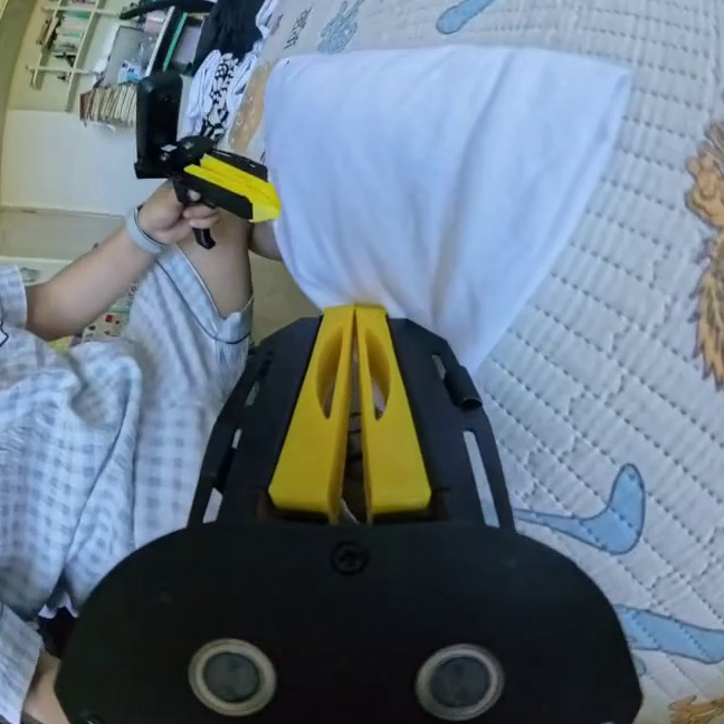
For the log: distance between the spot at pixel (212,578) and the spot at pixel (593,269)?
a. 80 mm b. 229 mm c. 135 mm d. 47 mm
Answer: c
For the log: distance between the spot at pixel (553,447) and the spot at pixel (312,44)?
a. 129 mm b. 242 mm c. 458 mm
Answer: c
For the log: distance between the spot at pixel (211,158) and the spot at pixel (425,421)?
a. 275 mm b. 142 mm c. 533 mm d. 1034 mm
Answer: a
